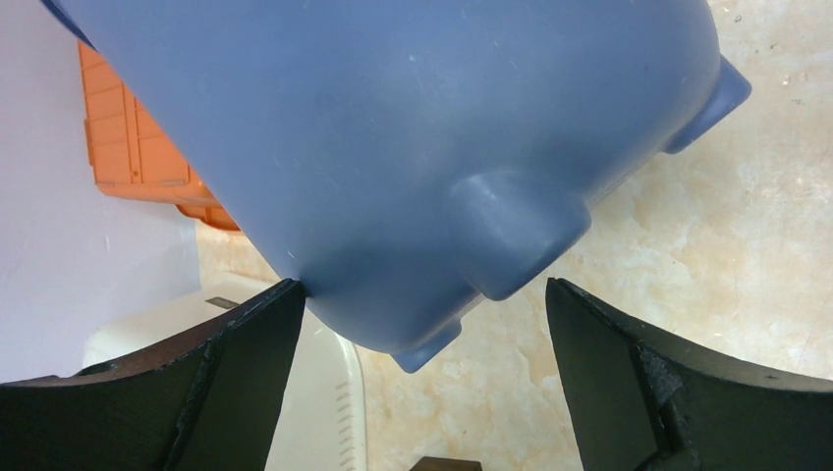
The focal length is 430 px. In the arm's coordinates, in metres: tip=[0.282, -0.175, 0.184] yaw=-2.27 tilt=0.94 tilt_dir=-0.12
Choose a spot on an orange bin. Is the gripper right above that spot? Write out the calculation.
Orange bin: at (142, 171)
Going straight down, the gripper lands at: (423, 290)
Offset right in the picture ≈ -0.360 m
Offset up in the picture ≈ 0.047 m
Picture right, in the arm's axes = (cos(yaw), sin(yaw)) = (cos(-2.27), sin(-2.27)) = (-0.644, -0.765)
Picture up, in the arm's axes = (-sin(yaw), cos(yaw)) = (0.765, -0.644)
Move = offset right * picture right + offset up * picture up = -0.360 * (-0.644, -0.765) + 0.047 * (0.765, -0.644) = (0.268, 0.245) m
New position = tip + move = (0.282, -0.175) + (0.268, 0.245) = (0.550, 0.070) m
Length of the move = sqrt(0.268^2 + 0.245^2) = 0.363 m
Lined up (within 0.02 m)? 0.363 >= 0.02, so no
